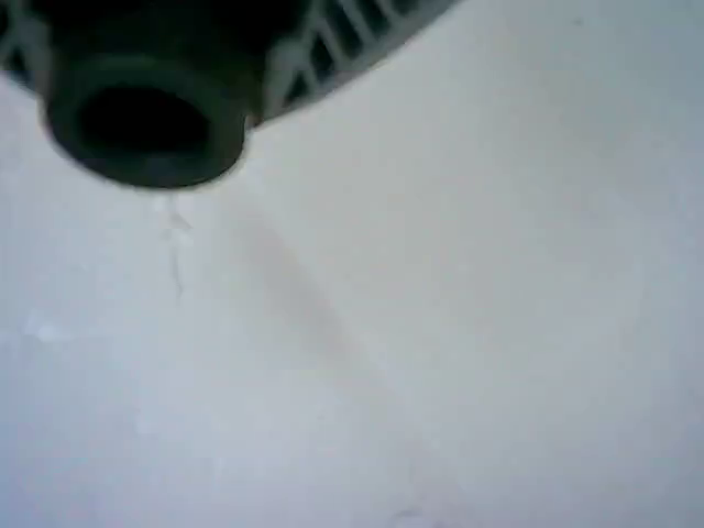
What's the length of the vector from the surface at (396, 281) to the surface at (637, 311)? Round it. 9 cm.
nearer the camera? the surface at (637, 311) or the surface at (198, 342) The surface at (637, 311).
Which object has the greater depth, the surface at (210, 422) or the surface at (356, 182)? The surface at (210, 422).
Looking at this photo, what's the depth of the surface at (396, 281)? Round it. 21 cm.
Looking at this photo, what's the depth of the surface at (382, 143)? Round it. 21 cm.
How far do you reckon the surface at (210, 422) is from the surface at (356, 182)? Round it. 14 cm.
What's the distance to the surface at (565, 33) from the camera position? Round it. 19 cm.
